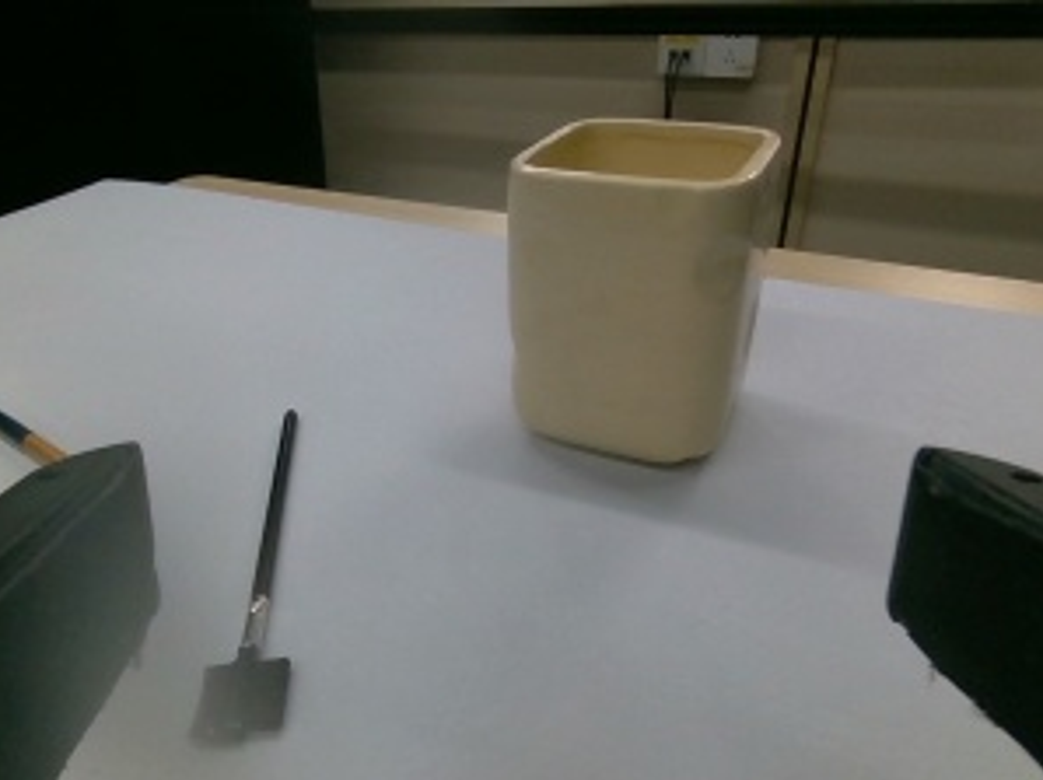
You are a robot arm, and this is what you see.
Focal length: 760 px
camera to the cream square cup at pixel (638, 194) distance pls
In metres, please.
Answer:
Roughly 0.234 m.
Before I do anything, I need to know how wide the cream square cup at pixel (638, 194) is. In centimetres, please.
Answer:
Roughly 8.5 cm.
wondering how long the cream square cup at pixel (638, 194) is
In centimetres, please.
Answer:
Roughly 13.1 cm.
